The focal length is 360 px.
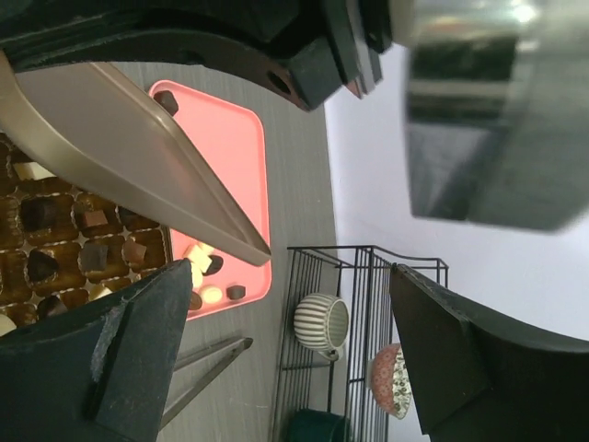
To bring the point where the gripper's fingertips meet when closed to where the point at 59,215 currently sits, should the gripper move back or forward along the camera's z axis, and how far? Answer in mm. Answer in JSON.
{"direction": "forward", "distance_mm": 175}

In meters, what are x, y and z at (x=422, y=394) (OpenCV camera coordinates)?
(0.039, 0.053, 0.109)

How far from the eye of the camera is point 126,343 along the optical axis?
0.091m

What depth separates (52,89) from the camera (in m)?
0.154

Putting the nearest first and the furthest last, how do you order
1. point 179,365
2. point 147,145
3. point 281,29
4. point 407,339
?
point 281,29
point 407,339
point 147,145
point 179,365

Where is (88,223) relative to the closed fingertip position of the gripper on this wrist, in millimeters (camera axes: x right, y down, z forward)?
(-196, -15, 194)

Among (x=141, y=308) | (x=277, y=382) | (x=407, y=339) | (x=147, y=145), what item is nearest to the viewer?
(x=141, y=308)

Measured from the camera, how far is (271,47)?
82 mm

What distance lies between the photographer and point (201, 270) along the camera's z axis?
476mm

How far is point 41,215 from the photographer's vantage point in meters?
0.311

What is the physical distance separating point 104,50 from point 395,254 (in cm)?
76.0

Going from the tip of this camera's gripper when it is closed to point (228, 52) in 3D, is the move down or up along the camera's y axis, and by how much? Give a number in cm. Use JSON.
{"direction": "up", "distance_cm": 6.2}

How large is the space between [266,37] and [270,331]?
58.5 cm

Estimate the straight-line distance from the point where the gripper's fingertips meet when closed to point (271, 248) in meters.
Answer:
0.486

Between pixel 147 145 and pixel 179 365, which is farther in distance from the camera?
pixel 179 365

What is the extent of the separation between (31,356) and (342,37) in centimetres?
8.7

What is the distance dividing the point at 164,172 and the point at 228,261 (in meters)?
0.340

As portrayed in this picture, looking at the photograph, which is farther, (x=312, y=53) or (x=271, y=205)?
(x=271, y=205)

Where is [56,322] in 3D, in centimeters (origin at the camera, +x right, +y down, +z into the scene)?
(-5.2, 2.2, 7.7)

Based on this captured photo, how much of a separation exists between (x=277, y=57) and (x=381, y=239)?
30.31 inches

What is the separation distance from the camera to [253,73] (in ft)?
0.318

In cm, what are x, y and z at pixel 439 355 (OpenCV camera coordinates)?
(3.9, 3.6, 9.6)

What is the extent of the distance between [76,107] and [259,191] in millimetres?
442

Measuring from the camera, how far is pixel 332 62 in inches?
3.44

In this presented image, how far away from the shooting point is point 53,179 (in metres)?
0.318

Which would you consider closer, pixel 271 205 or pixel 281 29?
pixel 281 29

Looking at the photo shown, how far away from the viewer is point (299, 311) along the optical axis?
2.044ft
